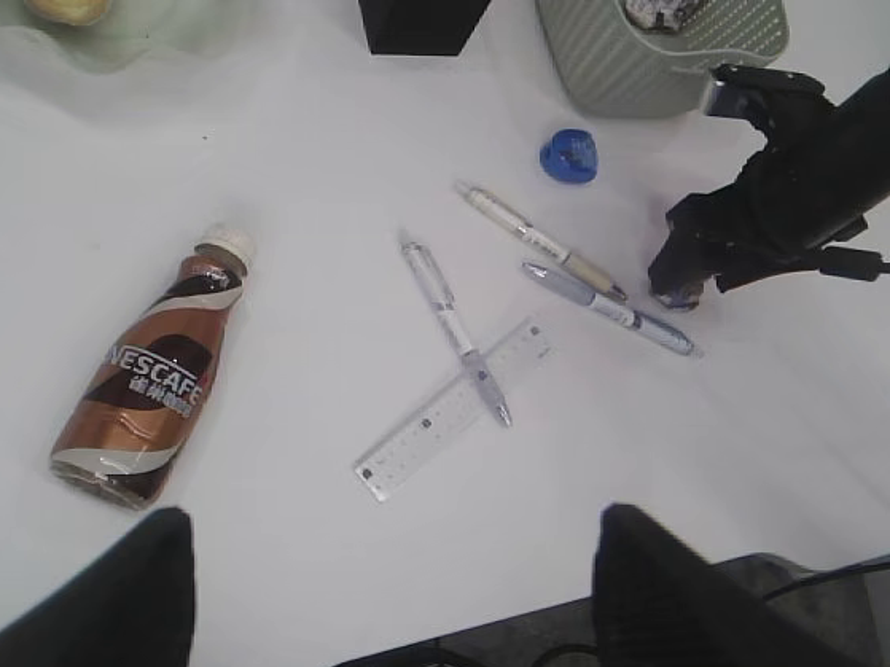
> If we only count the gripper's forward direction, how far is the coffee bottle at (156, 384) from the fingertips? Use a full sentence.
The gripper's remaining advance to be level with the coffee bottle at (156, 384) is 26.3 centimeters.
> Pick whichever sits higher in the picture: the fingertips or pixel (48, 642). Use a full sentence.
The fingertips are higher in the picture.
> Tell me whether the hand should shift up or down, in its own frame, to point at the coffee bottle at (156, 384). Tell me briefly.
Shift down.
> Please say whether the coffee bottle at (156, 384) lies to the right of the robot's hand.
no
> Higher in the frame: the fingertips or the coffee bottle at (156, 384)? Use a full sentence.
The coffee bottle at (156, 384) is higher in the frame.
